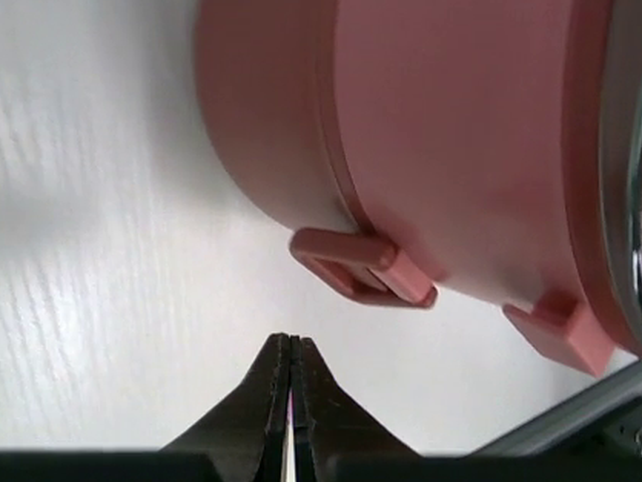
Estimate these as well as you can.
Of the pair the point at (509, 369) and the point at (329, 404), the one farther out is the point at (509, 369).
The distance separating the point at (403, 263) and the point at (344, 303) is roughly 14 cm.
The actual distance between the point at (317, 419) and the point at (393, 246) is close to 8 cm.
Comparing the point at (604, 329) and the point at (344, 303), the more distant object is the point at (344, 303).
